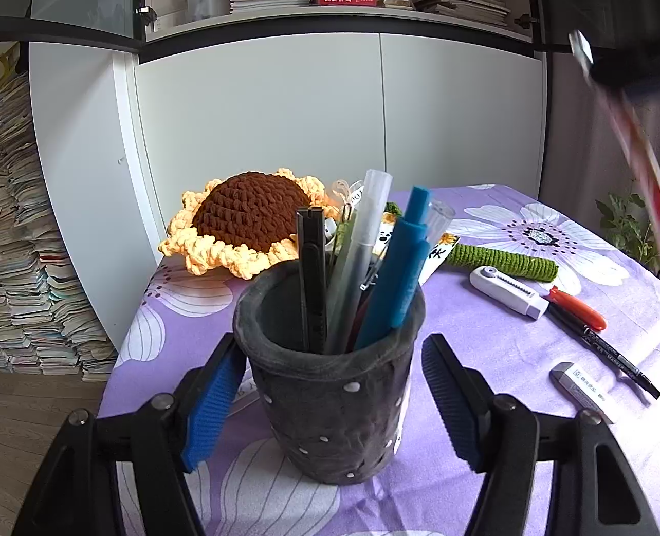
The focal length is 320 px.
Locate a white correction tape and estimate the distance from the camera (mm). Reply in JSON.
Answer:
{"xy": [509, 292], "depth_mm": 233}

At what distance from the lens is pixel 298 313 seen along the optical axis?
0.451ft

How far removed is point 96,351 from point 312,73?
3.151 ft

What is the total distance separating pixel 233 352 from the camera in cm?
10.7

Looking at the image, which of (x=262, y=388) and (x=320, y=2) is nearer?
(x=262, y=388)

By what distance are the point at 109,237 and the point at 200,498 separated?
2.006ft

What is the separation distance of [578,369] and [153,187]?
0.73 m

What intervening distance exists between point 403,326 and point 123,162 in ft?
2.01

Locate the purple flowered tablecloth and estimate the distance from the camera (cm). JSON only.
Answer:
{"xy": [491, 359], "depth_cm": 19.3}

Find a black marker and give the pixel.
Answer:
(609, 359)

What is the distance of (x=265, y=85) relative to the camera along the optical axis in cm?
53.6

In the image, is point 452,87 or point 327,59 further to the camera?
point 452,87

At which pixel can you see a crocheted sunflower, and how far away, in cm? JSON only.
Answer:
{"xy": [246, 220], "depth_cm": 28.7}

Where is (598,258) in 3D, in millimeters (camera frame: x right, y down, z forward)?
(329, -9, 283)

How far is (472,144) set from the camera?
693 millimetres

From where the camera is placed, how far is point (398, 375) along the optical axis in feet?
0.31

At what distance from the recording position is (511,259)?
0.873ft

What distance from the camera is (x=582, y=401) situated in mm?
141

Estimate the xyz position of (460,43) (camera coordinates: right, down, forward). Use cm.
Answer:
(30.4, -52.4, 55.3)

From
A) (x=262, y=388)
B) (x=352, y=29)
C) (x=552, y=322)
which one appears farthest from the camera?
(x=352, y=29)

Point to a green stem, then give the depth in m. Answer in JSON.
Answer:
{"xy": [501, 261], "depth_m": 0.268}

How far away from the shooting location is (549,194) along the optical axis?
2.652 feet

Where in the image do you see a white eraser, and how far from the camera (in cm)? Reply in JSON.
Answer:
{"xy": [581, 390], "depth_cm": 14.3}
